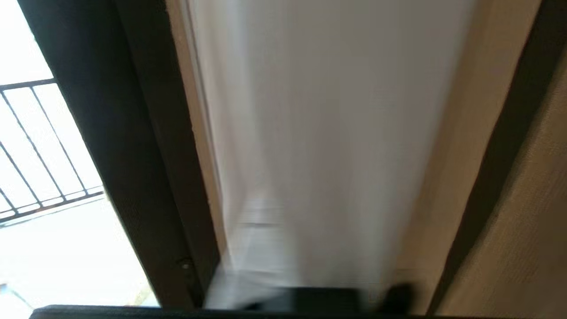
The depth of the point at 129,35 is 12.6 inches.
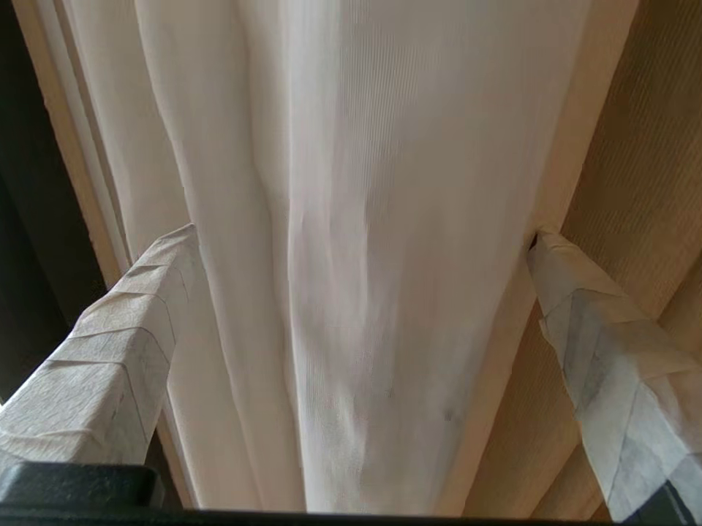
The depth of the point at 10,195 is 14.5 inches.
